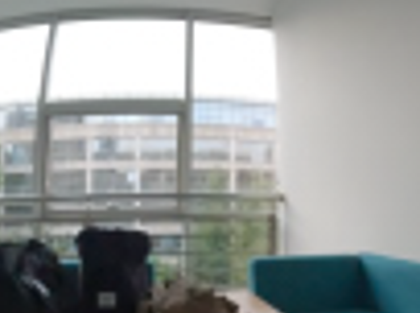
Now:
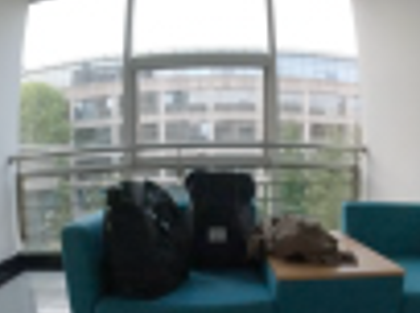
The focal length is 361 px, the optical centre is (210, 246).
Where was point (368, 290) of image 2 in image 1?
out of view
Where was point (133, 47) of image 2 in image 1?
[48, 91]
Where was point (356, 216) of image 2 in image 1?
[265, 273]
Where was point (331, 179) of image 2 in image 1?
[248, 229]
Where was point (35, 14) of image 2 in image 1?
out of view
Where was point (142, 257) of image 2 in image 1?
out of view
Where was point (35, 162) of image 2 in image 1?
out of view
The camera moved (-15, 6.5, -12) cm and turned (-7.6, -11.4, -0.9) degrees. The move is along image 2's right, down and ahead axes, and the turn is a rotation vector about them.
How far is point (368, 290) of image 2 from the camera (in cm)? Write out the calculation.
Match in image 1: out of view, so can't triangulate
Estimated depth ≈ 111.0 cm
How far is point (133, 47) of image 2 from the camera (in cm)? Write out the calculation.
Match in image 1: (48, 91)
Lens distortion: too large to triangulate
Estimated depth ≈ 303.0 cm
